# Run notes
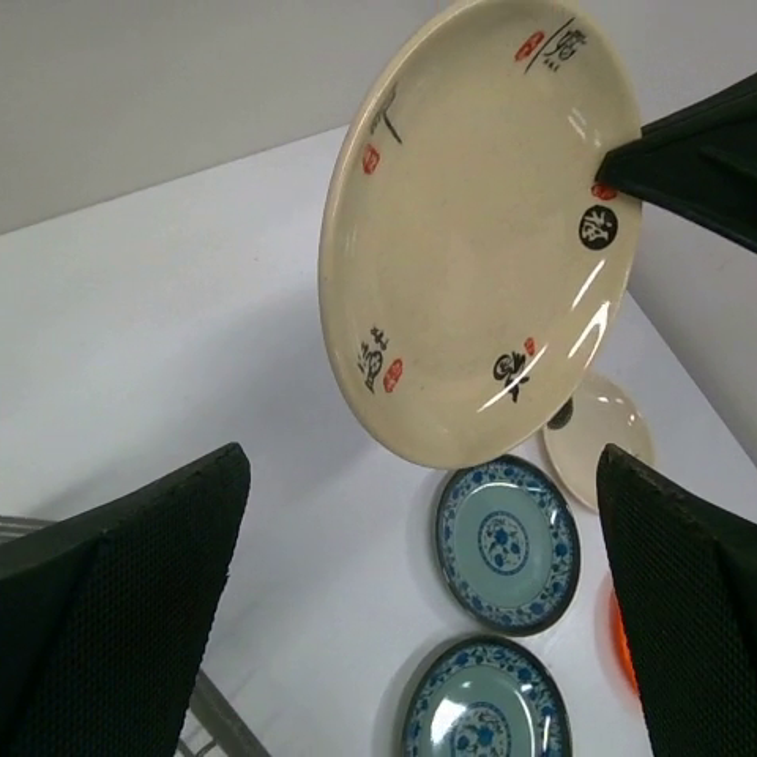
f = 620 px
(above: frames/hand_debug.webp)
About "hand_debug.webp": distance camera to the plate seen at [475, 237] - 22 cm
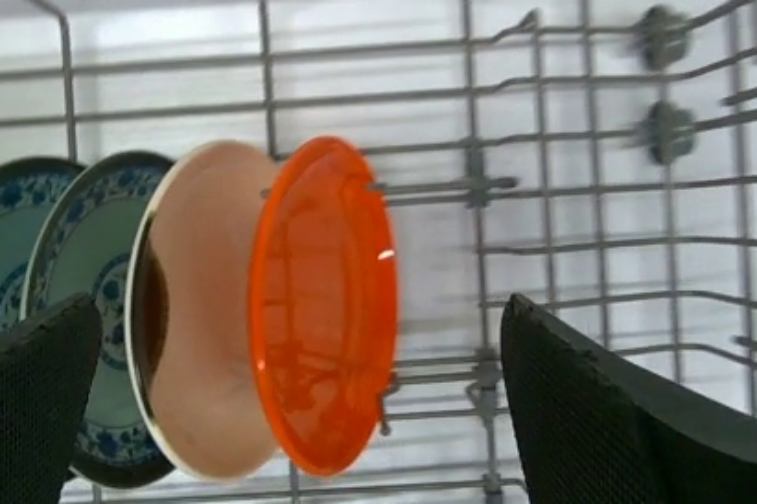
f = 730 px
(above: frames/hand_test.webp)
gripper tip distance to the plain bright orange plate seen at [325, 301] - 20 cm
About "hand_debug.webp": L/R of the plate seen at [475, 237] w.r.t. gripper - right
